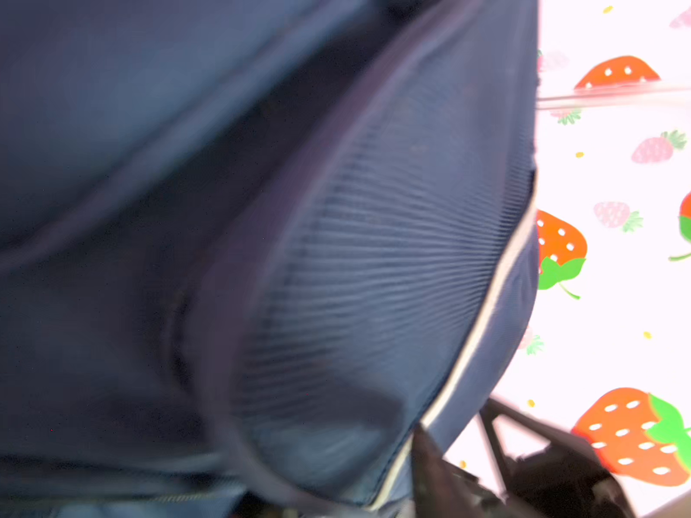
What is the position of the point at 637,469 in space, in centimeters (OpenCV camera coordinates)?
(57.7, 38.8, 53.4)

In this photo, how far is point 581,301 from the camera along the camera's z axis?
623mm

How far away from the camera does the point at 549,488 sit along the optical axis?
180 millimetres

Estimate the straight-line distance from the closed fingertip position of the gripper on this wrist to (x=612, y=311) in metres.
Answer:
0.76

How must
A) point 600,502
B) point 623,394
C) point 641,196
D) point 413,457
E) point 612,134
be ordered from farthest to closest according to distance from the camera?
1. point 612,134
2. point 641,196
3. point 623,394
4. point 600,502
5. point 413,457

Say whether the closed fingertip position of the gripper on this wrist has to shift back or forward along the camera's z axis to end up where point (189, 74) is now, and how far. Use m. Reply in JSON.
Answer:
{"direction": "back", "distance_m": 0.044}

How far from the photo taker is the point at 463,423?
141 millimetres

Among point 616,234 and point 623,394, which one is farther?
point 616,234

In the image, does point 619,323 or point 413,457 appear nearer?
point 413,457

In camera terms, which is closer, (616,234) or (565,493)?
(565,493)

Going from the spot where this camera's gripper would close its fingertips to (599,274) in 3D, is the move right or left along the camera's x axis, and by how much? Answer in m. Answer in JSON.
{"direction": "right", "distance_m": 0.557}

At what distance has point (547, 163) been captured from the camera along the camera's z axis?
0.71 meters

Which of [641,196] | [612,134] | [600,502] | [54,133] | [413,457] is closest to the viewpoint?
[54,133]

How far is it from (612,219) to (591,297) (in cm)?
16.7

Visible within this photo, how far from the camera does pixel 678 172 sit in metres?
0.58

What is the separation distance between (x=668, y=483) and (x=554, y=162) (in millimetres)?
653

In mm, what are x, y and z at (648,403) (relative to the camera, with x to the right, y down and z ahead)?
(602, 268, 541)

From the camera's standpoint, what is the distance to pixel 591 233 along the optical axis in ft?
2.09

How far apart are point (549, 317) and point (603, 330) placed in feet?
0.32

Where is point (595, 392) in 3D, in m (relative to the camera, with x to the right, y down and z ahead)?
(0.533, 0.265, 0.585)

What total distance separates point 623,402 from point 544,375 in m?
0.14

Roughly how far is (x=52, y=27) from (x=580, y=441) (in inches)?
10.97

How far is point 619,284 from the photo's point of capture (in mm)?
596

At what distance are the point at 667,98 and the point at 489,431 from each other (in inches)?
32.99

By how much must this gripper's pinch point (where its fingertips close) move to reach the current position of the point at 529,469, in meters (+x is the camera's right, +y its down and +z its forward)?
(0.122, 0.078, 0.094)

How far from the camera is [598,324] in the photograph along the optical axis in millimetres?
600

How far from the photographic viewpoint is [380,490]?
0.10m
